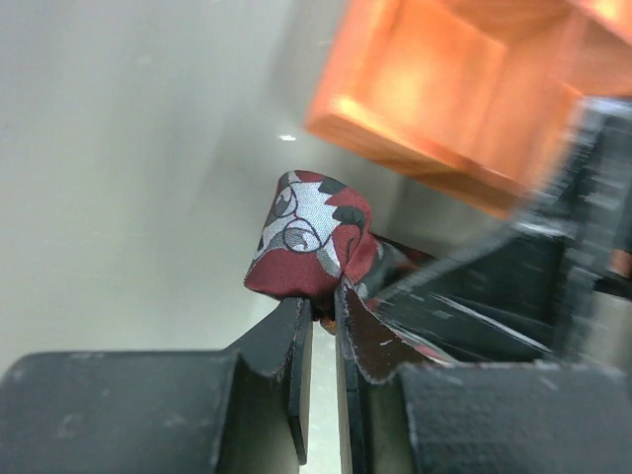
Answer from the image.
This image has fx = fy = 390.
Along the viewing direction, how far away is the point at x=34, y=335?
161 millimetres

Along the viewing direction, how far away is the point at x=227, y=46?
171 millimetres

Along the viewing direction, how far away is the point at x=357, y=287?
151 millimetres

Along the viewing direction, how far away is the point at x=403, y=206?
203 millimetres

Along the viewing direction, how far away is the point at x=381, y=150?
167 millimetres

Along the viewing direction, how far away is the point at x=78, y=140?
158 millimetres

